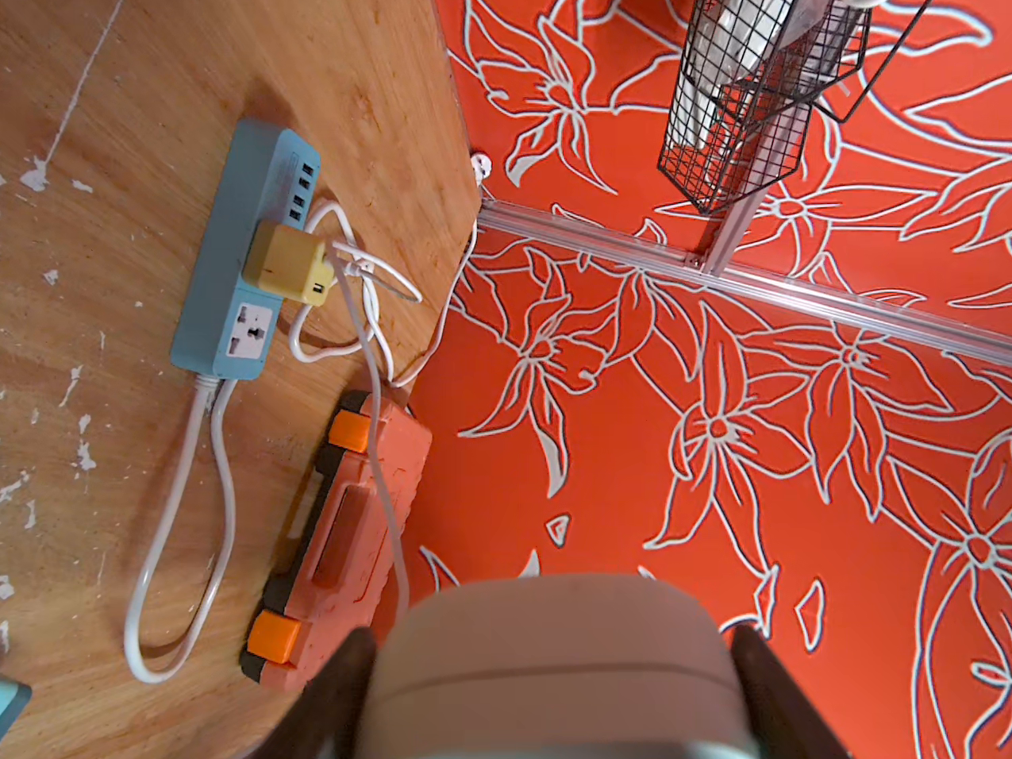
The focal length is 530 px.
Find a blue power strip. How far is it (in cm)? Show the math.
Pixel: (226, 325)
Opposite edges: (212, 375), (283, 128)
Size in pixels = √((283 − 212)² + (375 − 128)²) = 257 px
Physical size ≈ 15.5 cm
Distance from the camera = focal length × physical size ÷ size in pixels = 530 × 15.5 ÷ 257 = 32.0 cm
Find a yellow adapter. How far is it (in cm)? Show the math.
Pixel: (290, 270)
Opposite edges: (282, 296), (303, 231)
Size in pixels = √((303 − 282)² + (296 − 231)²) = 68 px
Physical size ≈ 4.1 cm
Distance from the camera = focal length × physical size ÷ size in pixels = 530 × 4.1 ÷ 68 = 32.0 cm
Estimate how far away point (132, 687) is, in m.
0.376
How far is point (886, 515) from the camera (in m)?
0.787
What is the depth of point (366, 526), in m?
0.576
